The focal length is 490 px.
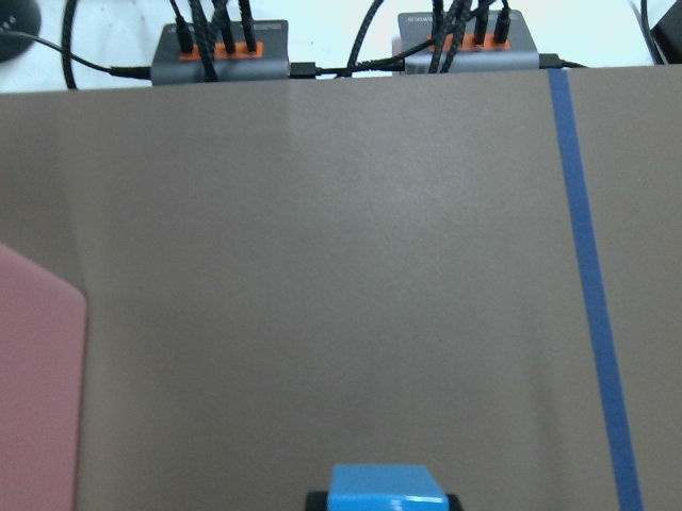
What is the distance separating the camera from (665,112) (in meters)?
0.281

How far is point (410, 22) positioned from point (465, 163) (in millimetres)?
158

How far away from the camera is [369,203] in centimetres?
27.4

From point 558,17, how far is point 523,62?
130 mm

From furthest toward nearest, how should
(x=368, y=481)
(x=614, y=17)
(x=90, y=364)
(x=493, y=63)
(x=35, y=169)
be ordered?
(x=614, y=17) → (x=493, y=63) → (x=35, y=169) → (x=90, y=364) → (x=368, y=481)

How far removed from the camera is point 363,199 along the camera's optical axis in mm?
275

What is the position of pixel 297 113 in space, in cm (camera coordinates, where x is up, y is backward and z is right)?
(8.3, -29.2, -2.6)

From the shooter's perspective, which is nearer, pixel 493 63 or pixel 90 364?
pixel 90 364

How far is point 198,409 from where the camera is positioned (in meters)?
0.246

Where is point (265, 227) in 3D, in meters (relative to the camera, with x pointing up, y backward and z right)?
(0.015, -0.273, -0.042)

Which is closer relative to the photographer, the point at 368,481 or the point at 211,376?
the point at 368,481

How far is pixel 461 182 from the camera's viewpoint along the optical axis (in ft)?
0.901

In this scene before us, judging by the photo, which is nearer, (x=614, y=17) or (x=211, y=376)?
(x=211, y=376)

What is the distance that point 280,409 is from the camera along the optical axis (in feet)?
0.804

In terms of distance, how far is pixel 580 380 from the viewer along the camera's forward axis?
24.2 cm

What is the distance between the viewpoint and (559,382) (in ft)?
0.794

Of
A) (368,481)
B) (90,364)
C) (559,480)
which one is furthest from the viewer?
(90,364)

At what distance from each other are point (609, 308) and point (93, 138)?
304 mm

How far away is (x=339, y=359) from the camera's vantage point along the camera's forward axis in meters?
0.251

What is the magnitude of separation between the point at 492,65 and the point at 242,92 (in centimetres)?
16.9

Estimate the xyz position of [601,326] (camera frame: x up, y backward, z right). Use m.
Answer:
(-0.037, -0.249, 0.131)

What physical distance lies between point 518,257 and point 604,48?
266 millimetres

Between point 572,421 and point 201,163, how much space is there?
0.239 metres
